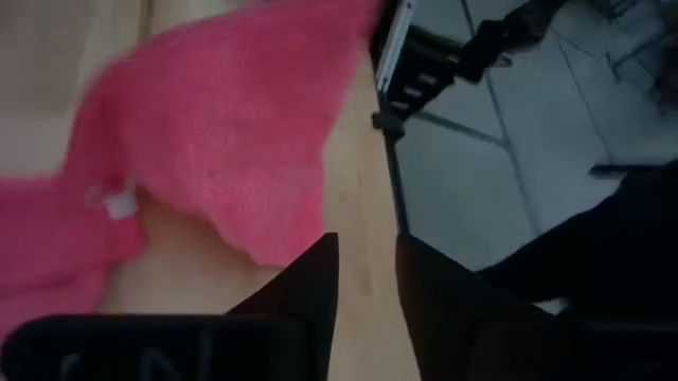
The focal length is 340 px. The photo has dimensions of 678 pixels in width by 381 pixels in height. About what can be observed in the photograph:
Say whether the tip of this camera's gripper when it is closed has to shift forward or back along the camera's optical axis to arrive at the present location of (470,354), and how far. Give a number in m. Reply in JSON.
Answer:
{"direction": "back", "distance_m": 0.046}

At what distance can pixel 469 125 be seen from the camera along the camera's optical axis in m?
2.194

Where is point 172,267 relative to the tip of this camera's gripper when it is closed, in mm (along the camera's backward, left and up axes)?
(-197, 162, -47)

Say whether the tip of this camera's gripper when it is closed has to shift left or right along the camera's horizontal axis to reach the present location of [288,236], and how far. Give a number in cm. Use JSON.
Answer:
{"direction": "left", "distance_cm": 6.4}

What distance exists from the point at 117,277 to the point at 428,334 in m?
0.289

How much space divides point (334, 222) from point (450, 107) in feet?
6.460

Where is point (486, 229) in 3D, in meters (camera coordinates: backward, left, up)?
(-1.881, -0.797, -0.193)

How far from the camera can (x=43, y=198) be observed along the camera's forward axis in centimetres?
25.1

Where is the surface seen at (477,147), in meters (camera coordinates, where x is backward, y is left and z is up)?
(-2.142, -0.848, 0.291)

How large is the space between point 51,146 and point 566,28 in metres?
4.824

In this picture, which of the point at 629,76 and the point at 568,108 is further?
the point at 629,76

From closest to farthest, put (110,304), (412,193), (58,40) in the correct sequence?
(110,304), (58,40), (412,193)

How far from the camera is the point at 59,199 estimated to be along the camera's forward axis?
259 mm

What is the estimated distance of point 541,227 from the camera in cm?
216.0

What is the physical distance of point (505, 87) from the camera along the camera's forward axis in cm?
267.0

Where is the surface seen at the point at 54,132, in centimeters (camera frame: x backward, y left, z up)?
(-29.7, 25.2, 5.4)

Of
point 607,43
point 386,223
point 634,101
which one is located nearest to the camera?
point 386,223

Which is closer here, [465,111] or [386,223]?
[386,223]

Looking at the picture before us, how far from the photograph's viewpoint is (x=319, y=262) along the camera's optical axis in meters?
0.081

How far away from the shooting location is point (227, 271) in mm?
330

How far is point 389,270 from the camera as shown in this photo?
43.3 cm

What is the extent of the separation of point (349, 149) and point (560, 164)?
275.2cm

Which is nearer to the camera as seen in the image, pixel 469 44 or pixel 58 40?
pixel 58 40

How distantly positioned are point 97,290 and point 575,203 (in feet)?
9.700

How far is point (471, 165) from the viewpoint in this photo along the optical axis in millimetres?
2039

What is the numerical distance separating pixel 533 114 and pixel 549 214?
90.8cm

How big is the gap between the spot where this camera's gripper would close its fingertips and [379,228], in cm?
34.4
